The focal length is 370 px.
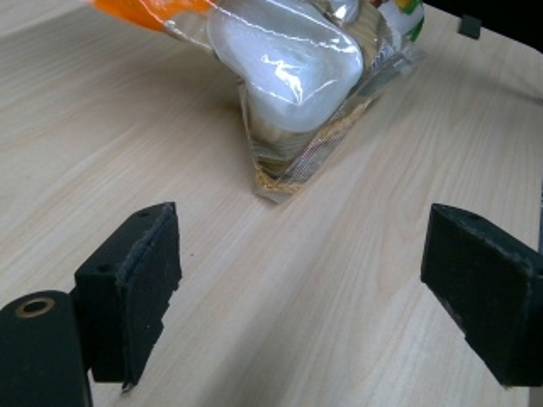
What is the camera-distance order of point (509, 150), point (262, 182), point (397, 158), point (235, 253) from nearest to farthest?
point (235, 253) < point (262, 182) < point (397, 158) < point (509, 150)

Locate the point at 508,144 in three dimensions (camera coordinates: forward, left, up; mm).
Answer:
(260, -168, 41)

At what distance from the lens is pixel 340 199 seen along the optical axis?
20.0 centimetres

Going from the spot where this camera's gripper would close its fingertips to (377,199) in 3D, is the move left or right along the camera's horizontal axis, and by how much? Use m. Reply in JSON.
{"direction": "right", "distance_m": 0.049}

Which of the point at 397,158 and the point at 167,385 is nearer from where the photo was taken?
the point at 167,385

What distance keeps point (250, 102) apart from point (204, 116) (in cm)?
5.4

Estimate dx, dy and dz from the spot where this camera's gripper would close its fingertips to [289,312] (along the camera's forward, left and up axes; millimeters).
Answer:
(43, 2, -40)

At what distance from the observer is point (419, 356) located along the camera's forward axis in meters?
0.15

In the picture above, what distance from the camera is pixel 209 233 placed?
0.568ft

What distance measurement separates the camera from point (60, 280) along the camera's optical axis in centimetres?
14.7

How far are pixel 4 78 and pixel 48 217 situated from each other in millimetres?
108

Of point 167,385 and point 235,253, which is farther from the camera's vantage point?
point 235,253

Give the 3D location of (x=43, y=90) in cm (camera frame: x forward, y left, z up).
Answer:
(21.1, 13.3, 6.6)

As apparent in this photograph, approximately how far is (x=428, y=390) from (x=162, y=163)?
16.1 centimetres

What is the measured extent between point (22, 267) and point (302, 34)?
165 mm

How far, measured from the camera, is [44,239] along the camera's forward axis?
156mm

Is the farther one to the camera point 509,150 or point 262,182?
point 509,150

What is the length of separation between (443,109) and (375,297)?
0.573 ft

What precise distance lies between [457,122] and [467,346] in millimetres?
167

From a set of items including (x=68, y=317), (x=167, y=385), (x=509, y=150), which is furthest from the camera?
(x=509, y=150)

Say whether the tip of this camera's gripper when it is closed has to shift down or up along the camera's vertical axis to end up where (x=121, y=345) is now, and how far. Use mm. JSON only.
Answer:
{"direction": "down", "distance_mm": 21}

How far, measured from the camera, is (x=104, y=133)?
0.653 ft

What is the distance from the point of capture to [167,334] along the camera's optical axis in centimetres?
14.2

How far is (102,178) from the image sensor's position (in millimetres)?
181

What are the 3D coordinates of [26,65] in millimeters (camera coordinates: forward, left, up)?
(221, 150, 85)

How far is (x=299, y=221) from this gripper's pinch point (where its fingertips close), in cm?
7.4

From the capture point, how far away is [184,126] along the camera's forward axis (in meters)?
0.21
